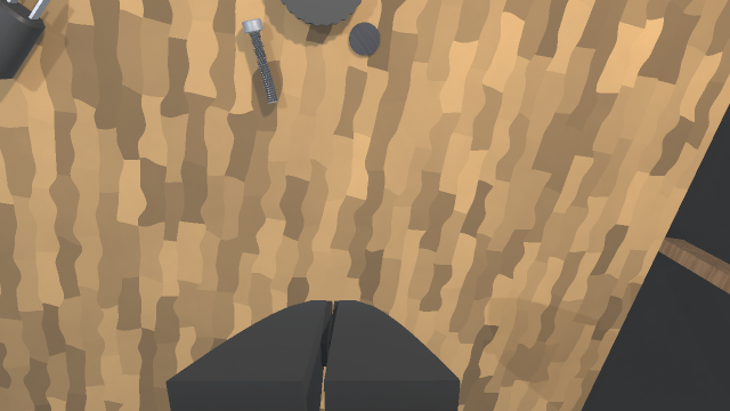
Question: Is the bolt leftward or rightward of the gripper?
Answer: left

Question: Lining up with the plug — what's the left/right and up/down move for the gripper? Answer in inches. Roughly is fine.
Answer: left by 7 inches and up by 4 inches

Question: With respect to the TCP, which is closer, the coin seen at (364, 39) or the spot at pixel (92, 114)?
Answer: the coin seen at (364, 39)

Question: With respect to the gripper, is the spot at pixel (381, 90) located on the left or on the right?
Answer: right

